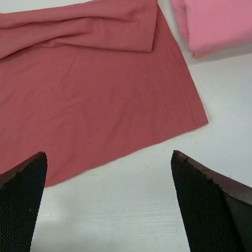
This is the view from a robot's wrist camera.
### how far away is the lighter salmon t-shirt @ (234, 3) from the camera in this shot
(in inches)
14.0 inches

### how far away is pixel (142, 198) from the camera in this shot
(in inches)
16.7 inches

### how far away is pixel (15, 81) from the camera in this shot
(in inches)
18.8 inches

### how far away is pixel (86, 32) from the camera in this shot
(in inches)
18.0 inches

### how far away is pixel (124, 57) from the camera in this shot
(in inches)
17.5 inches

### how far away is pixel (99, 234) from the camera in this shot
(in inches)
16.9 inches

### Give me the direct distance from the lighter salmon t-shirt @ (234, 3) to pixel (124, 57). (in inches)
7.3 inches

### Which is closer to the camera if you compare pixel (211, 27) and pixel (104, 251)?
pixel (211, 27)

